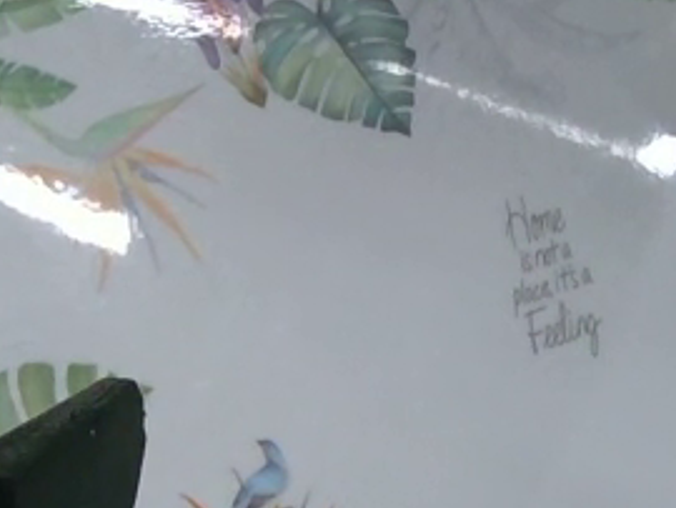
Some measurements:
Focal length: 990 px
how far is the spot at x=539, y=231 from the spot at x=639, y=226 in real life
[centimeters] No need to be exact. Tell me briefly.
Approximately 4 centimetres.
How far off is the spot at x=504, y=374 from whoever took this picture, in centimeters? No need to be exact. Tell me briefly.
It's about 36 centimetres away.
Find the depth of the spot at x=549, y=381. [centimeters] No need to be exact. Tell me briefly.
The spot at x=549, y=381 sits about 36 centimetres away.
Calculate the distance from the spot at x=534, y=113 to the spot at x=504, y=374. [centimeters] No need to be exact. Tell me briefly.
Just about 10 centimetres.
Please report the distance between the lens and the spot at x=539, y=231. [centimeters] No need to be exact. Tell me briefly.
About 37 centimetres.
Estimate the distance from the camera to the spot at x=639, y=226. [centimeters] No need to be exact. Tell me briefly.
Maybe 37 centimetres.
